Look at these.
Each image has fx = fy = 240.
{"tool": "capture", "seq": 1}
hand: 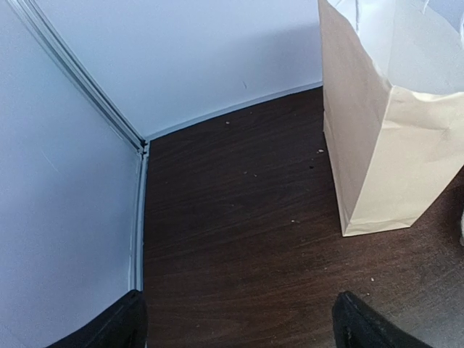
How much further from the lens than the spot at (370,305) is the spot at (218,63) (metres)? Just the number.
0.201

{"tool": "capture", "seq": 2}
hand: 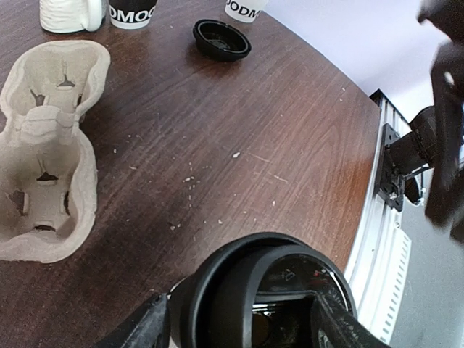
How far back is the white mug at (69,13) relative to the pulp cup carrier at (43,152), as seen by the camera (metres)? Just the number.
0.055

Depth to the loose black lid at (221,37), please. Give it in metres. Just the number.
0.331

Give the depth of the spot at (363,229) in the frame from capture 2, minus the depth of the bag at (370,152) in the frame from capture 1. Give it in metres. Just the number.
0.125

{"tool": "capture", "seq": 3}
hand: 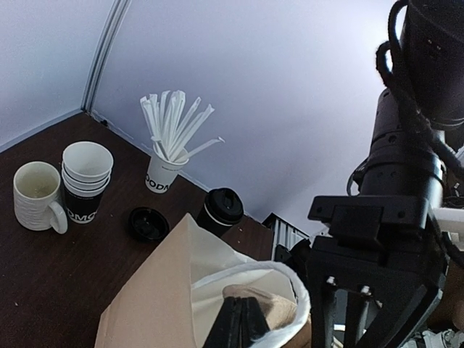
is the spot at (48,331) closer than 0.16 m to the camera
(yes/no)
No

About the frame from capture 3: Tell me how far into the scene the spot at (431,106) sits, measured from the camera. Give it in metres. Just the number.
0.093

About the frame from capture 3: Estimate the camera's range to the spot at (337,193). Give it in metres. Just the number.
0.699

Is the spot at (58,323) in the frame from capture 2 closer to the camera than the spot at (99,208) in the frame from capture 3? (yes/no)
Yes

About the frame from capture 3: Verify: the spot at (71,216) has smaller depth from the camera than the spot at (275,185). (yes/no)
Yes

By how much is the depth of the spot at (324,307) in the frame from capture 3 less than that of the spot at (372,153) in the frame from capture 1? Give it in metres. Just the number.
0.054

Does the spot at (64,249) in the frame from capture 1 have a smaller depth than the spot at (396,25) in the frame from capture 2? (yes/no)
Yes

